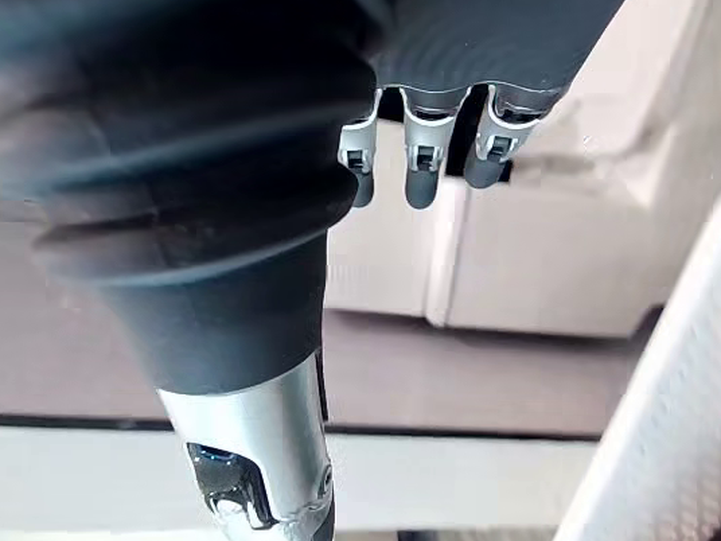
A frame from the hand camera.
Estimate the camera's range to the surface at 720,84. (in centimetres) 43.3
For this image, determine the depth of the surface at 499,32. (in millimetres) 71
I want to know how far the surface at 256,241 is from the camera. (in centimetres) 5.4
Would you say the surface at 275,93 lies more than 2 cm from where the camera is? Yes.
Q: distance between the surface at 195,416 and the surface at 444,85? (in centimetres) 7.7
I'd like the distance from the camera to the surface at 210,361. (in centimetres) 6.5
